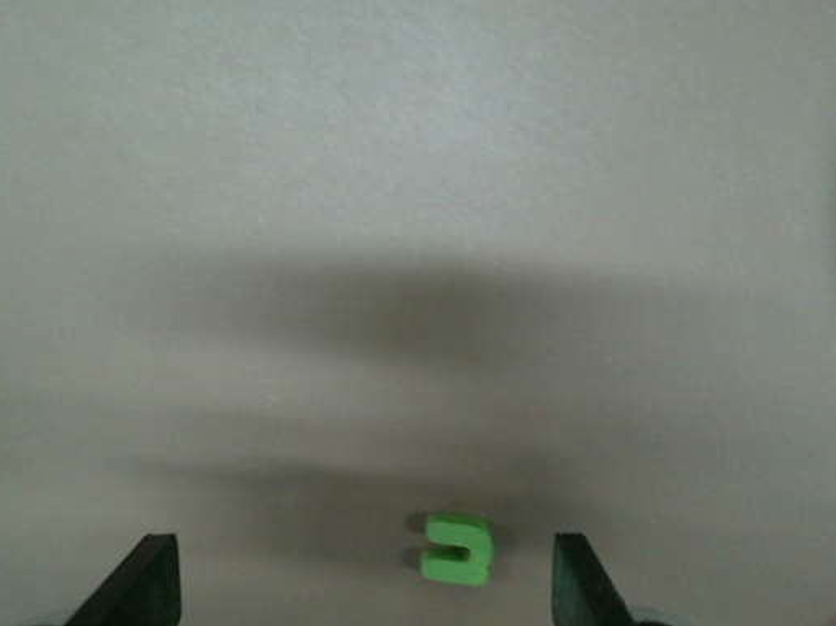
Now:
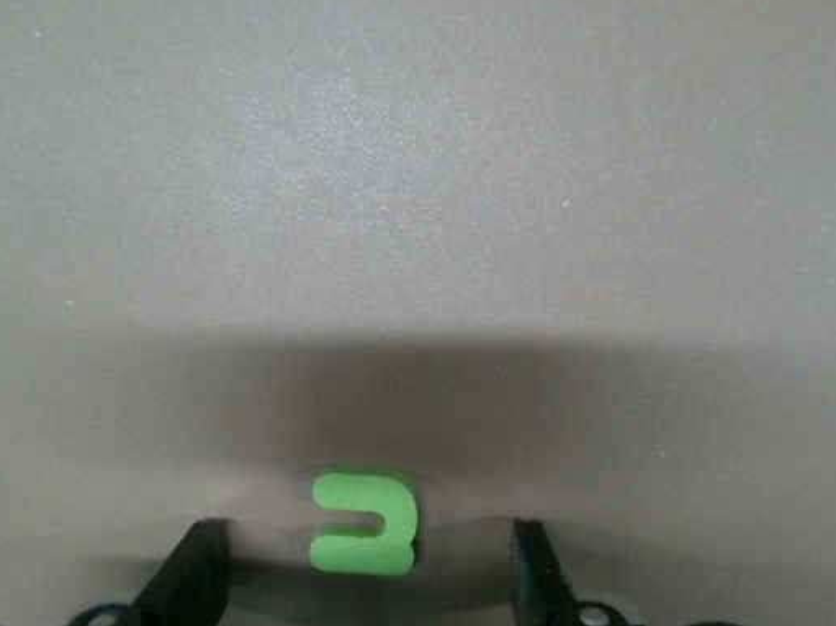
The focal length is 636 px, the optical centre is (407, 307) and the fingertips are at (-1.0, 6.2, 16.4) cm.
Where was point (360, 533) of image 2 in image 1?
[454, 558]
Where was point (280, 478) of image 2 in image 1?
[400, 513]
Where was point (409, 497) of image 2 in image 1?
[487, 537]
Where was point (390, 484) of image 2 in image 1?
[474, 529]
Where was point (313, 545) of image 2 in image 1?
[423, 563]
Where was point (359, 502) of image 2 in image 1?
[455, 540]
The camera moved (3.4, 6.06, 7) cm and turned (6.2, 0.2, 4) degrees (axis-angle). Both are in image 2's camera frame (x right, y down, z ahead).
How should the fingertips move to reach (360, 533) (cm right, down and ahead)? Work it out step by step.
Same point in image 1: (454, 558)
Lens distortion: small
With the camera's turn undone = (454, 558) rotated by (-6.2, -0.2, -4) degrees = (475, 637)
Shift in x = 475 - 360 = 115 px
Pixels from centre = 475 - 407 = 68 px
Depth = (focal length * move right - pixels from centre * move ahead) / shift = (636 * 3.4 - 68 * 7) / 115 = (2162.4 - 476) / 115 = 1686.4 / 115 = 14.7 cm
Right of the camera = (x - centre x) * depth / focal length = (360 - 407) * 14.7 / 636 = -1.1 cm
Down from the camera = (y - centre y) * depth / focal length = (533 - 307) * 14.7 / 636 = 5.2 cm
From the fingertips = (right, down, depth) - fingertips = (-1.1, 5.2, 14.7) - (-1.0, 6.2, 16.4) = (-0.1, -1.0, -1.7) cm
Between the fingers? maybe
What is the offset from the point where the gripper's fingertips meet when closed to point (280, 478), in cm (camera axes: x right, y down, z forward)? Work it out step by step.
Same point in image 1: (400, 513)
Lens distortion: small
With the camera's turn undone = (400, 513) rotated by (-6.2, -0.2, -4) degrees = (415, 592)
Shift in x = 415 - 280 = 135 px
Pixels from centre = 415 - 407 = 8 px
Depth = (focal length * move right - pixels from centre * move ahead) / shift = (636 * 3.4 - 8 * 7) / 135 = (2162.4 - 56) / 135 = 2106.4 / 135 = 15.6 cm
Right of the camera = (x - centre x) * depth / focal length = (280 - 407) * 15.6 / 636 = -3.1 cm
Down from the camera = (y - centre y) * depth / focal length = (478 - 307) * 15.6 / 636 = 4.2 cm
From the fingertips = (right, down, depth) - fingertips = (-3.1, 4.2, 15.6) - (-1.0, 6.2, 16.4) = (-2.1, -2.0, -0.8) cm
Between the fingers? no
